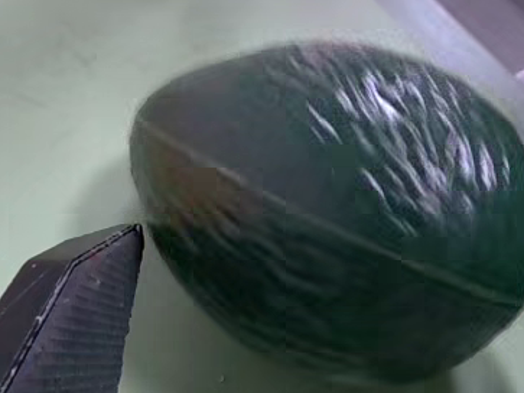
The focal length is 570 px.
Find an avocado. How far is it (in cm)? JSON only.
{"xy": [337, 213], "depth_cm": 7.8}
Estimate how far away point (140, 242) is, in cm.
10.4
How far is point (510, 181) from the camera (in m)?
0.09
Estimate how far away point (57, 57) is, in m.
0.18
